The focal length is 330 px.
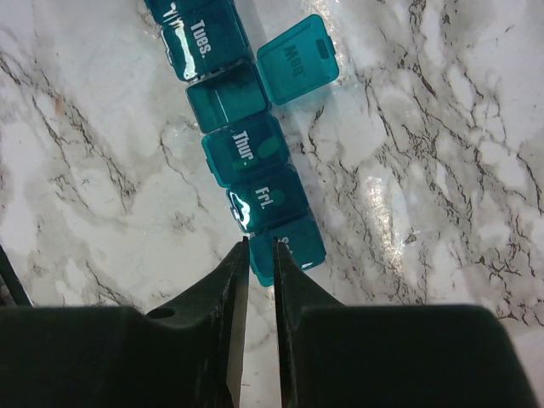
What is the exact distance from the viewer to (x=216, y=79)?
16.8 centimetres

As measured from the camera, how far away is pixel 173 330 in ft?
0.14

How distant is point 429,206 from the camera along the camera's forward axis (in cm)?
19.2

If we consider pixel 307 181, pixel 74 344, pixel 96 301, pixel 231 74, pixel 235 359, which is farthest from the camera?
pixel 96 301

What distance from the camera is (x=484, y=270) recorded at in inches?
7.75

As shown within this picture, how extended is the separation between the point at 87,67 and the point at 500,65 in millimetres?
230

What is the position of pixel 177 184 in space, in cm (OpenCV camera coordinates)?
(-6.1, -1.4, 20.9)

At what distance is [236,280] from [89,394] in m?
0.07

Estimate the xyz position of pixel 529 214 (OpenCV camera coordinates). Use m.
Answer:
(0.144, 0.005, 0.185)

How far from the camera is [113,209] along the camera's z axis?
219 mm

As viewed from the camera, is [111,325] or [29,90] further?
[29,90]

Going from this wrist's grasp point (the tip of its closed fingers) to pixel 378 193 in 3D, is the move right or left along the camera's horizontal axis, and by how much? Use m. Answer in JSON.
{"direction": "right", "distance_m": 0.067}

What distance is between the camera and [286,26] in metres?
0.18

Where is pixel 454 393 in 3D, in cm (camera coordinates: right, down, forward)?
(1.6, 1.6, 2.9)

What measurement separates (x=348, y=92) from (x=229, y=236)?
0.365ft

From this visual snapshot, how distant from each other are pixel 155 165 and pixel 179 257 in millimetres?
63

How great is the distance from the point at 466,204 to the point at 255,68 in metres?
0.14

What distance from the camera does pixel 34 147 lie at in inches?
8.49

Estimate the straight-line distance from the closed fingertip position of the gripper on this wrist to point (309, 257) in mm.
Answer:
42

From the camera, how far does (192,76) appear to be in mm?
168

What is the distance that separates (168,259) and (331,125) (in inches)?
5.35

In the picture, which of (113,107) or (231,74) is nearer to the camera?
(231,74)

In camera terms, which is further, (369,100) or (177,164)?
(177,164)

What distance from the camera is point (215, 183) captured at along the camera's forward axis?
205 millimetres

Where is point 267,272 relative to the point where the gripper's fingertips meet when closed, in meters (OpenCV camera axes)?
(0.002, 0.016, 0.031)

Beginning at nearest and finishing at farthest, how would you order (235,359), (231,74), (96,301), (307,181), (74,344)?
(74,344)
(235,359)
(231,74)
(307,181)
(96,301)

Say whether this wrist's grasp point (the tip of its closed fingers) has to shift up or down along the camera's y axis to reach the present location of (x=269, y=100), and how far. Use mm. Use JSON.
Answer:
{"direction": "up", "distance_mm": 73}
